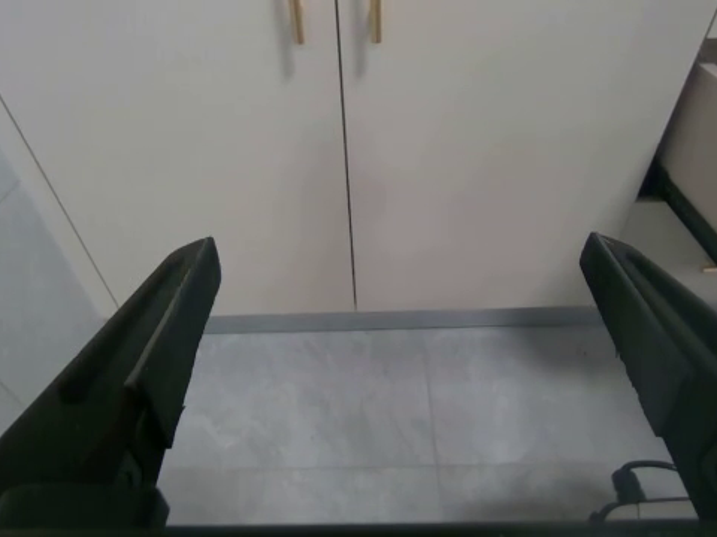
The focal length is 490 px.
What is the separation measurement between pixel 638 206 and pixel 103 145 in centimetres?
71.6

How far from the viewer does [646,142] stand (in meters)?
0.617

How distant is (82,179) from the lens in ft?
2.057

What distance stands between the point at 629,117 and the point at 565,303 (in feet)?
1.097

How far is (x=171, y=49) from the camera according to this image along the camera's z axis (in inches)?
20.67

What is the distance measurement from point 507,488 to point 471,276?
0.321m

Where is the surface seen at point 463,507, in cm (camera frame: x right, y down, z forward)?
(15.1, 34.3, 68.9)

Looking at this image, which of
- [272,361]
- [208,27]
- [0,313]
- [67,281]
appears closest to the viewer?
[208,27]

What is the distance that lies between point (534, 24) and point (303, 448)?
0.652m

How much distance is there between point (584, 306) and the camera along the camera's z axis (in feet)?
2.867

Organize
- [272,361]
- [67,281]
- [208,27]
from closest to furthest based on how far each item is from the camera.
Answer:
[208,27] < [67,281] < [272,361]

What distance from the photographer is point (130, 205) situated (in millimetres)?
657

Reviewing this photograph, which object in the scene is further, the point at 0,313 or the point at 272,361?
the point at 272,361

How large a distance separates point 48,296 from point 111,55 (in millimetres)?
344

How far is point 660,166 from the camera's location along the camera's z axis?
64.3 centimetres

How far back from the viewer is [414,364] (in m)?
0.864

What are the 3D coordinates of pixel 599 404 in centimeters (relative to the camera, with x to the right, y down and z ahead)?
(40.0, 22.7, 79.5)

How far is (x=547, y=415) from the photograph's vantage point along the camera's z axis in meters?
0.785

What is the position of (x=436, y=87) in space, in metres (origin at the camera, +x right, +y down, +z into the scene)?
(0.090, -0.209, 0.562)

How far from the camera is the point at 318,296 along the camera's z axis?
79.5 cm

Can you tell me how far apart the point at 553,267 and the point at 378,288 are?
279 millimetres

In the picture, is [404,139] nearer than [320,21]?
No

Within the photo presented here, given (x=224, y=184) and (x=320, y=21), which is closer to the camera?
(x=320, y=21)
